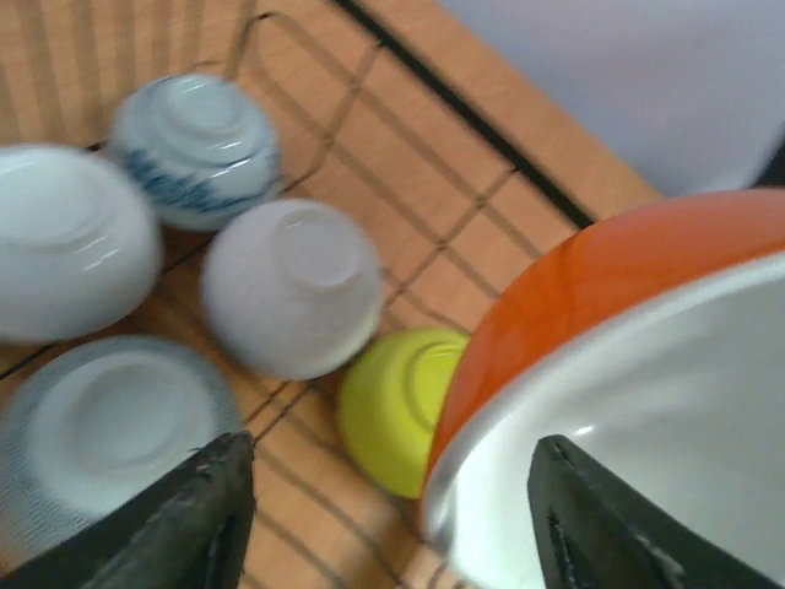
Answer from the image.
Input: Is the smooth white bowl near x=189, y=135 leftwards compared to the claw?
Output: yep
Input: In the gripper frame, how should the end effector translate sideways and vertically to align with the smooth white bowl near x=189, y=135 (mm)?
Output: left by 124, then up by 31
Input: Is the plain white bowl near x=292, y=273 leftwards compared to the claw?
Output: yep
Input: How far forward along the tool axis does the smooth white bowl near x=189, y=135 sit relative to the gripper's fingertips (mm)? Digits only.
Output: 226
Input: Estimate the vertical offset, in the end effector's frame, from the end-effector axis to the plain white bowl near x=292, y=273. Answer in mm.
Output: down by 33
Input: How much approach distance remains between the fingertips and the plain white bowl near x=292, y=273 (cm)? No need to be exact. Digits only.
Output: 17
